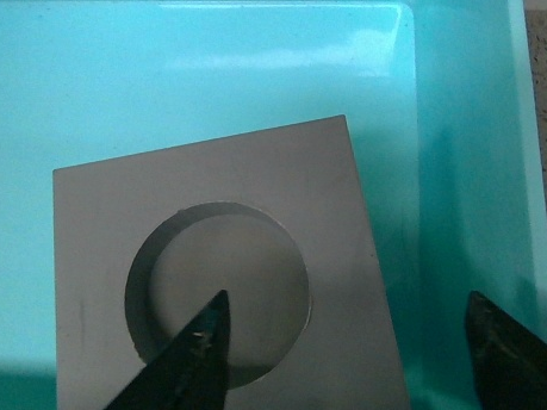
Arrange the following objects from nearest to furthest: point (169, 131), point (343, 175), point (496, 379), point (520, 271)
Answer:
point (496, 379)
point (520, 271)
point (343, 175)
point (169, 131)

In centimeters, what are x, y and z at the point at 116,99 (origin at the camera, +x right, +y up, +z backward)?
(-7.8, 5.3, -24.0)

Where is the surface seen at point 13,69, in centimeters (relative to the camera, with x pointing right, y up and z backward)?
(-13.6, 7.1, -25.3)

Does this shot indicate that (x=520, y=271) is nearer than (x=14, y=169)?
Yes

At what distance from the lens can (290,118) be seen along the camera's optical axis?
227 millimetres

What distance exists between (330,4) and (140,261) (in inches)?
6.88

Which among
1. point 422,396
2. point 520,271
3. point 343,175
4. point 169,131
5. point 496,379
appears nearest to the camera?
point 496,379

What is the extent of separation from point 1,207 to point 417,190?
195 mm

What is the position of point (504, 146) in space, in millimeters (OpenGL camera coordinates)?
(62, 16, -122)

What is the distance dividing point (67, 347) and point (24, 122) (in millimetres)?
156

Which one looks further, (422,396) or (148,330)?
(422,396)

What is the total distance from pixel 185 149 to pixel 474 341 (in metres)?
0.092

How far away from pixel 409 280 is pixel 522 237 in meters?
0.094

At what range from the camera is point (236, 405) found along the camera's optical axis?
0.120 metres

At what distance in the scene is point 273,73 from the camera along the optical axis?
235 millimetres

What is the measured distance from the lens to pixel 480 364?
0.090 m

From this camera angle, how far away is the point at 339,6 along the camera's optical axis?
0.794ft

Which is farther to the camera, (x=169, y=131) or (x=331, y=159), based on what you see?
(x=169, y=131)

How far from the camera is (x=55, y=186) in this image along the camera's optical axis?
143 millimetres

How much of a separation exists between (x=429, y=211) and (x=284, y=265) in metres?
0.086

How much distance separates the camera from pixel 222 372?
9.2cm

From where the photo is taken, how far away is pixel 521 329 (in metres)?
0.084

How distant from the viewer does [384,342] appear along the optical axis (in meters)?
0.119
